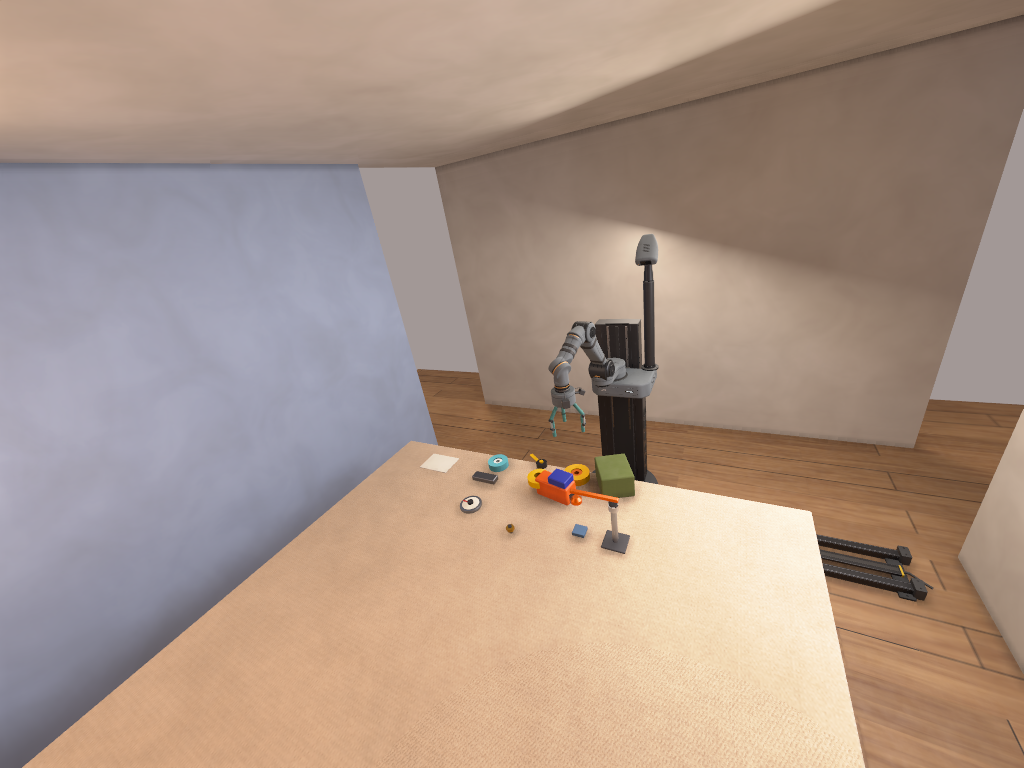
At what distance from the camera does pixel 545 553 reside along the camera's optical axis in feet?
4.83

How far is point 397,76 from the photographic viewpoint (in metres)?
1.17

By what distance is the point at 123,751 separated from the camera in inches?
43.02

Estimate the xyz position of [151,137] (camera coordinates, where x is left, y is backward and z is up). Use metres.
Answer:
(1.227, -1.319, 0.839)

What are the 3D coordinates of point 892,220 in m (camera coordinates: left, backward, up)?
(-2.173, -2.212, 0.934)

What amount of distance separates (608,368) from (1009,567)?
5.936 ft

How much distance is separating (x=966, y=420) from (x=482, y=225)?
13.008ft

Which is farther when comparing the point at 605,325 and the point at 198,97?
the point at 605,325

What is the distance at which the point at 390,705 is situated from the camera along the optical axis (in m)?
1.09

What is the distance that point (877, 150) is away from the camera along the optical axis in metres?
2.12

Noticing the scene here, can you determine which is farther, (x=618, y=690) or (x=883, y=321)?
(x=883, y=321)

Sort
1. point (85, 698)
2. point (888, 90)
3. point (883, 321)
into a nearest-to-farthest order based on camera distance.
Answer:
point (85, 698) → point (888, 90) → point (883, 321)

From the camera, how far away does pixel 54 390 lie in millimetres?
1440

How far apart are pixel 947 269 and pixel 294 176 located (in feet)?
12.22

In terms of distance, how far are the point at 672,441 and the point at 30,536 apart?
351.9 centimetres

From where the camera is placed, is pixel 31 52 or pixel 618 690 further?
pixel 618 690

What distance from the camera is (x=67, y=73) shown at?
0.83m

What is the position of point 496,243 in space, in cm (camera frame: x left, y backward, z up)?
(13.6, -339.4, 123.1)

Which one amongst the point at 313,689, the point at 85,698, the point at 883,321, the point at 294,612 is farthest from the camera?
the point at 883,321

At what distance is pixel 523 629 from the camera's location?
4.014ft

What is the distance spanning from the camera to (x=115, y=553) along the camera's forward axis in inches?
63.64

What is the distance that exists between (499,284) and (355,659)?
2.96 meters

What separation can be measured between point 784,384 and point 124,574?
392.0cm
